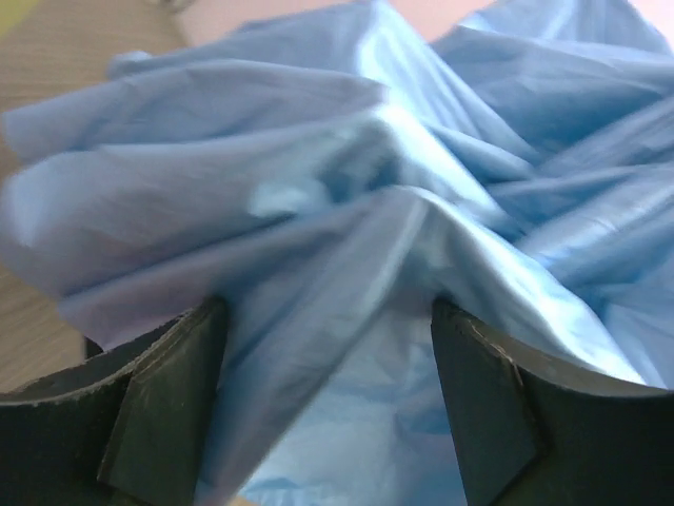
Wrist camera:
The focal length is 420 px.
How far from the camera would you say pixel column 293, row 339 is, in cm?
12.1 centimetres.
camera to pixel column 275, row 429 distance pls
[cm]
12.1 centimetres.
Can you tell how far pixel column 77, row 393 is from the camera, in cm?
6.5 centimetres.
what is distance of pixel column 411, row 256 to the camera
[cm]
13.0 centimetres.
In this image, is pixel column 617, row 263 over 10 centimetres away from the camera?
Yes.
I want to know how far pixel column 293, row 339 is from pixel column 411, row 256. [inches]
1.7 inches.
